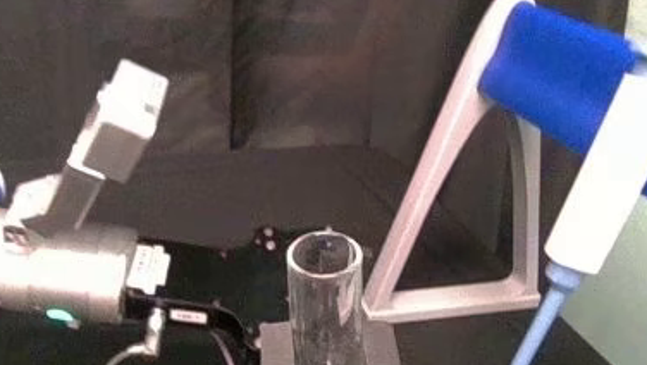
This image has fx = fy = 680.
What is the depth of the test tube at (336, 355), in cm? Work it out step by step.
Actual size ≈ 1.4 cm
Edges: (295, 355), (362, 355)
Size in pixels = 362 - 295 = 67 px
Depth = focal length · actual size / size in pixels = 680 · 1.4 / 67 = 14.2 cm
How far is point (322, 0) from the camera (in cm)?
82.1
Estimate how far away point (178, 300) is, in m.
0.386
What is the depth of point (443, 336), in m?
0.555
